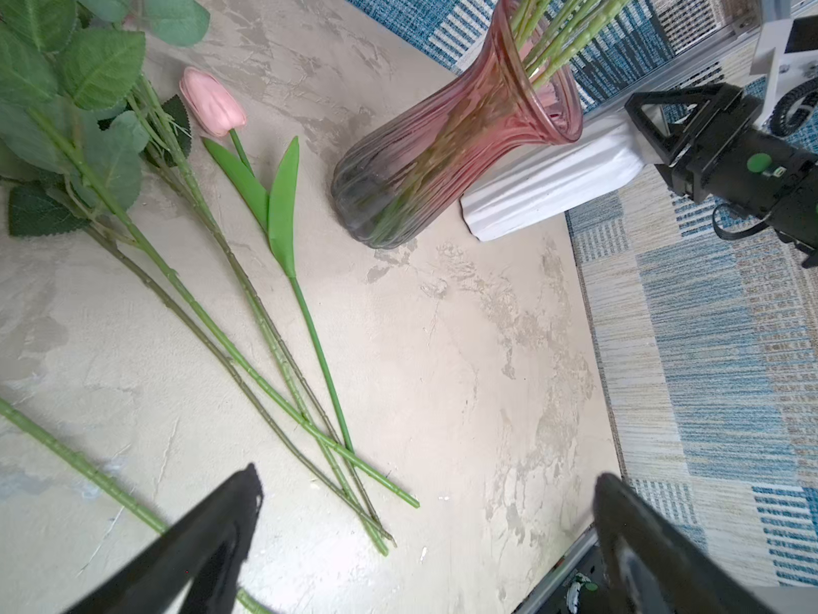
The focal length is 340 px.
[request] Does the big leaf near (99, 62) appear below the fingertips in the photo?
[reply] No.
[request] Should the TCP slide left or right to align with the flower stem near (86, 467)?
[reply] Left.
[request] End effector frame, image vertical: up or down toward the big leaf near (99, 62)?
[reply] Up.
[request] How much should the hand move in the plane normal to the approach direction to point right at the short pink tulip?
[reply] 16.2 cm to the left, 9.1 cm up.
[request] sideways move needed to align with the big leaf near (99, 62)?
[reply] 18.2 cm to the left.
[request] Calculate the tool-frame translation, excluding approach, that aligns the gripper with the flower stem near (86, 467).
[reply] 19.4 cm to the left, 8.0 cm down.
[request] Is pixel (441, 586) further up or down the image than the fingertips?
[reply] Down.
